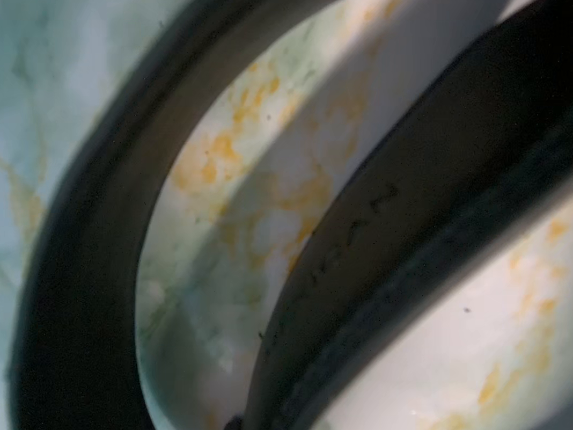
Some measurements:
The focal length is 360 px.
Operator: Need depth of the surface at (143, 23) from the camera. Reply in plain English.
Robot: Maybe 62 mm.
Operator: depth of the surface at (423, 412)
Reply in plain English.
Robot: The surface at (423, 412) sits about 88 mm away.
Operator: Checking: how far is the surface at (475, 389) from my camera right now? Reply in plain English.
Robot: Approximately 86 mm.
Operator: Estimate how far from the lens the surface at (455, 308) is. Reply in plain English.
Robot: Somewhere near 78 mm.
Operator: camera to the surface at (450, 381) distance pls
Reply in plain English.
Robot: Roughly 85 mm from the viewpoint.
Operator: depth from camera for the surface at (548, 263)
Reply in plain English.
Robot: The surface at (548, 263) sits about 75 mm away.
